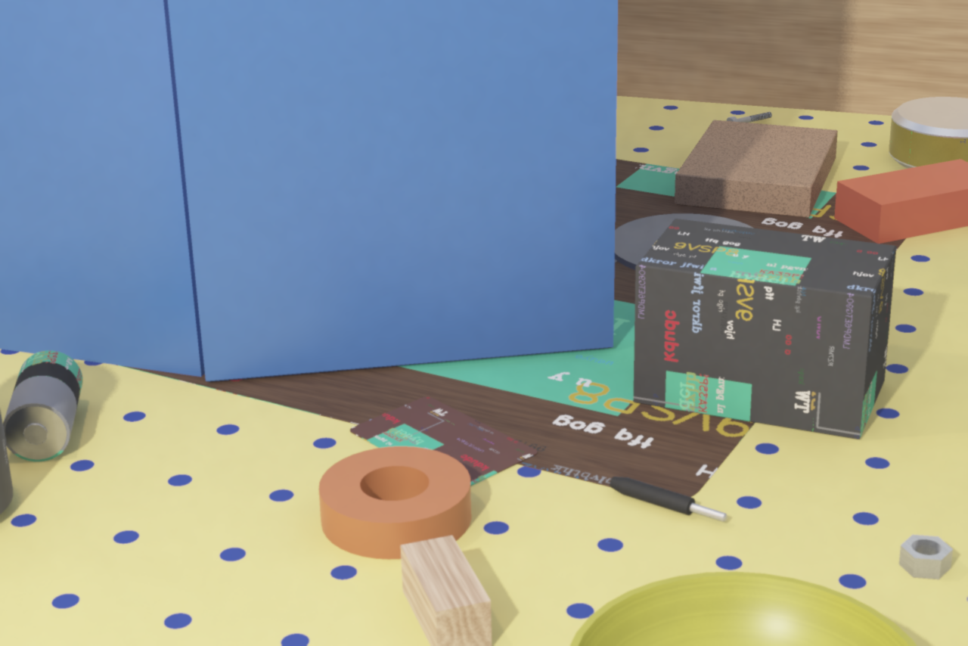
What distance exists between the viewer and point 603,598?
718 mm

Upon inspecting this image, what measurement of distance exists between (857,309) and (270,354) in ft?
1.024

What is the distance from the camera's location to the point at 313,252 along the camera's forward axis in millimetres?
887

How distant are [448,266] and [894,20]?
69.8cm

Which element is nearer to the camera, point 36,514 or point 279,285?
point 36,514

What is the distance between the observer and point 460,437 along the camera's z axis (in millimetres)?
849

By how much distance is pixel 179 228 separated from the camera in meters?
0.885

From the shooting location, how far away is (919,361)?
0.920 metres

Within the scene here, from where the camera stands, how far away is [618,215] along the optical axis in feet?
3.706

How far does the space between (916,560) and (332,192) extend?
1.147ft

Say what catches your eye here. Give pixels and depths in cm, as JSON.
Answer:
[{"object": "box", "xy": [763, 326], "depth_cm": 83.5}, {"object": "block", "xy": [445, 594], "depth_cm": 68.3}]

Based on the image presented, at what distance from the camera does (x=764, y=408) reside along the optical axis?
0.853 metres

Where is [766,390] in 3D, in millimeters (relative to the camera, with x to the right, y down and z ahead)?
(143, 34, 848)

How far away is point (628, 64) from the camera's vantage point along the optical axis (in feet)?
5.034

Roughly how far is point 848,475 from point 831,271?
0.337ft

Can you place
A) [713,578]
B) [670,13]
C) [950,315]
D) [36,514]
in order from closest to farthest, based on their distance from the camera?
[713,578] < [36,514] < [950,315] < [670,13]

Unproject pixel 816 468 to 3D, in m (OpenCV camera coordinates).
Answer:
(0.162, 0.071, 0.816)

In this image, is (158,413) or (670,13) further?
(670,13)
